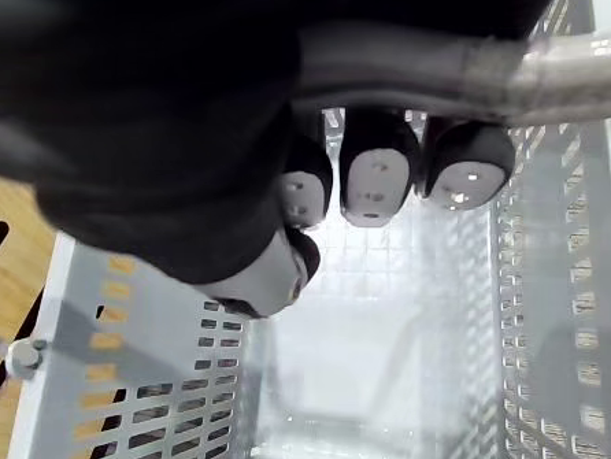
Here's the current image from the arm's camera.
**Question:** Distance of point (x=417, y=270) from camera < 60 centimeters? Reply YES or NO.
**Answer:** YES.

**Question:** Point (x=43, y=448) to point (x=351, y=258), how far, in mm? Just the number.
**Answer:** 283

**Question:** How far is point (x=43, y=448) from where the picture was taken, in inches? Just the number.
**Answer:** 8.0

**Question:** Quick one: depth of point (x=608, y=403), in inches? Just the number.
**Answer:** 6.1

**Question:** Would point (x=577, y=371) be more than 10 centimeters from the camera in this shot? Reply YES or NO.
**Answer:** YES.

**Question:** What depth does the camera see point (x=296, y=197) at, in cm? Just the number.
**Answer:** 9.2

